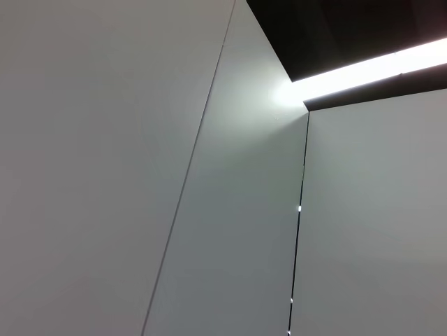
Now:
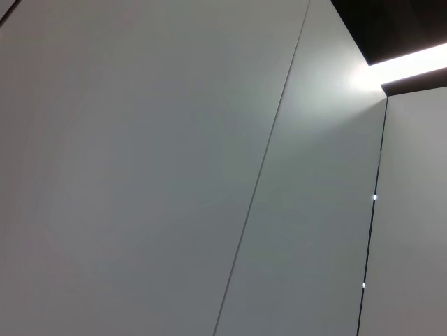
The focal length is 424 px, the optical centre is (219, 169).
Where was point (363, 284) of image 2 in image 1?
[291, 299]
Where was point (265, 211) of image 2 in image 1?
[189, 230]
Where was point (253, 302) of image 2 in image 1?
[177, 331]
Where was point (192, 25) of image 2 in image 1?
[104, 26]
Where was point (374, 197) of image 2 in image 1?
[299, 208]
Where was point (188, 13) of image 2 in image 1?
[99, 13]
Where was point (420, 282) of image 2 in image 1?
[345, 295]
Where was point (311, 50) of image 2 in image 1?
[235, 61]
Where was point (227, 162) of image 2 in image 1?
[146, 177]
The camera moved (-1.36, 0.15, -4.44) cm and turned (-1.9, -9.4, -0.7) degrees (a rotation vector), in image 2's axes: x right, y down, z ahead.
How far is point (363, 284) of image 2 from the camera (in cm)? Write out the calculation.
Same point in image 1: (291, 299)
Lens distortion: small
Corrected for the turn = (291, 299) rotated by (1.9, 9.4, 0.7) degrees = (363, 290)
Parallax in y = 290 - 284 = 6 px, too small to triangulate
Estimated depth ~ 91.3 cm
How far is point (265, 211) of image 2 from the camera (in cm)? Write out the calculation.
Same point in image 1: (189, 230)
Lens distortion: small
Corrected for the turn = (189, 230) rotated by (1.9, 9.4, 0.7) degrees = (258, 216)
Parallax in x = 258 - 265 = -7 px, too small to triangulate
Estimated depth ~ 65.2 cm
